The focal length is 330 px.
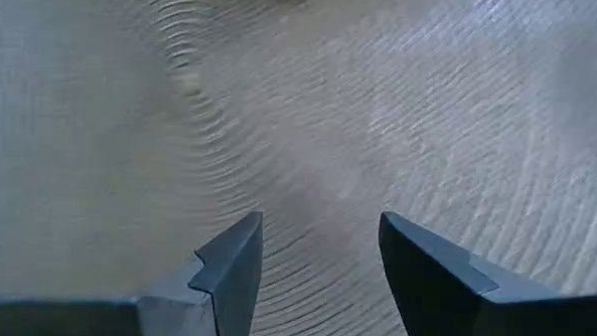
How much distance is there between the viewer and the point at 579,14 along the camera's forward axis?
12.6 centimetres

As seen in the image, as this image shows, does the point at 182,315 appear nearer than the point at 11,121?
Yes

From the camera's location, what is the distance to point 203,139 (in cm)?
14.1

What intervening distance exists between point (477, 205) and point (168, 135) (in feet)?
0.429

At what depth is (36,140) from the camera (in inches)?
5.95

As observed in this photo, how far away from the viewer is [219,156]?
0.458 feet

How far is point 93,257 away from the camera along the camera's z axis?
0.142m

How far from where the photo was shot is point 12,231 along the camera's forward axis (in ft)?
0.486

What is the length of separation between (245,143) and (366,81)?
0.057m

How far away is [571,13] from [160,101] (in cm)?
17.1

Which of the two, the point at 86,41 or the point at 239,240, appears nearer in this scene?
the point at 239,240

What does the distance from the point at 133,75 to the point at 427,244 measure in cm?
14.1

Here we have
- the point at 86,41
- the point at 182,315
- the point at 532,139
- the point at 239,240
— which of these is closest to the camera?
the point at 182,315

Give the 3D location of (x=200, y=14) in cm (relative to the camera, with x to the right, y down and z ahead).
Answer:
(-4.4, -6.9, 14.7)

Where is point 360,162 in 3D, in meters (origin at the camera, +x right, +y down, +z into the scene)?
(0.025, -0.002, 0.131)

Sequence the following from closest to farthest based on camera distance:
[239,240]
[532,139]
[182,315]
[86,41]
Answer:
[182,315] → [239,240] → [532,139] → [86,41]

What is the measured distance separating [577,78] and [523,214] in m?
0.056

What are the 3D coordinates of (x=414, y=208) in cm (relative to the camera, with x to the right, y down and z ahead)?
(4.5, 1.6, 12.7)

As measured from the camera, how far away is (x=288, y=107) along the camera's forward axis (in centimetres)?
13.7

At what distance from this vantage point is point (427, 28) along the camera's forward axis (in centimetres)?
13.3

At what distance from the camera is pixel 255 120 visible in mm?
139

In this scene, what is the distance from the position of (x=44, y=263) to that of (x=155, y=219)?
0.057 meters

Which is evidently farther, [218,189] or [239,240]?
[218,189]
